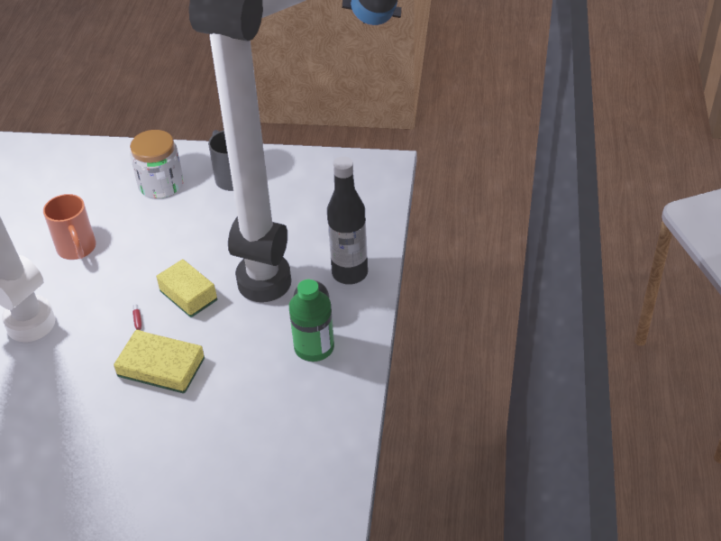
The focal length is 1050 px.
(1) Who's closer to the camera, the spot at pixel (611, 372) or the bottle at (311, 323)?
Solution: The bottle at (311, 323).
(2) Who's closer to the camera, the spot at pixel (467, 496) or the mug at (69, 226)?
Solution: The mug at (69, 226).
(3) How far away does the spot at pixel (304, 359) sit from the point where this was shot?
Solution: 1.60 m, roughly.
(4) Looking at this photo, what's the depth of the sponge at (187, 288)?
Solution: Close to 1.66 m.
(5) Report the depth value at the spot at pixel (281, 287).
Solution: Around 1.67 m.
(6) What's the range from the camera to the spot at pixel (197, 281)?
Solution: About 1.67 m.
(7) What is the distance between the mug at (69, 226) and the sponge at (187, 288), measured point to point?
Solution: Looks like 0.23 m.
